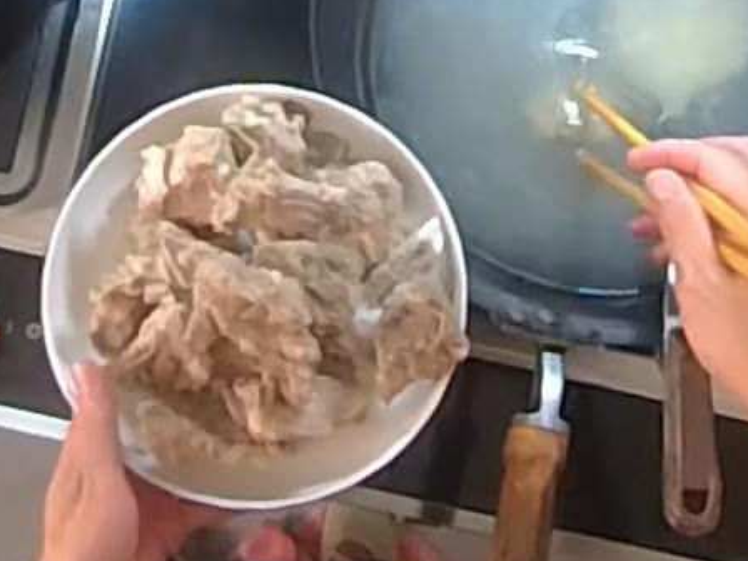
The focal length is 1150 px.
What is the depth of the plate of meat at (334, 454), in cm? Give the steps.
Endpoints: (259, 84), (259, 512)
True size ≈ 19.9 cm
Apparent size = 512 − 84 = 428 px
Depth = focal length × true size / apparent size = 1150 × 19.9 / 428 = 53.5 cm
